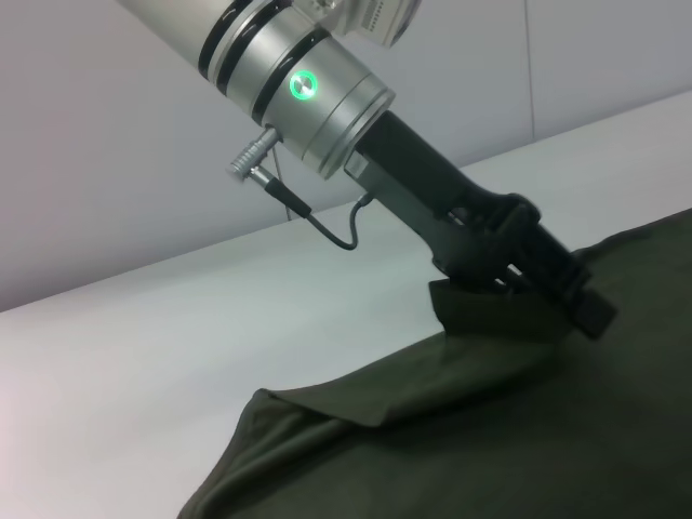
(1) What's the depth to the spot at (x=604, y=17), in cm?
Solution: Approximately 93.5 centimeters.
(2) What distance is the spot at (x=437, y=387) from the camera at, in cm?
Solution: Approximately 41.3 centimeters.
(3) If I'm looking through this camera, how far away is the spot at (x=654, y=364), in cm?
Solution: Approximately 40.4 centimeters.
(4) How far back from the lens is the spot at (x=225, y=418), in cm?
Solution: Approximately 44.6 centimeters.
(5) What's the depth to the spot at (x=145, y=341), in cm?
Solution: Approximately 57.8 centimeters.
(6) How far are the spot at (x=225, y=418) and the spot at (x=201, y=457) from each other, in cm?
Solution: Approximately 3.9 centimeters.
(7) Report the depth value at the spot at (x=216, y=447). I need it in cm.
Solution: Approximately 41.9 centimeters.
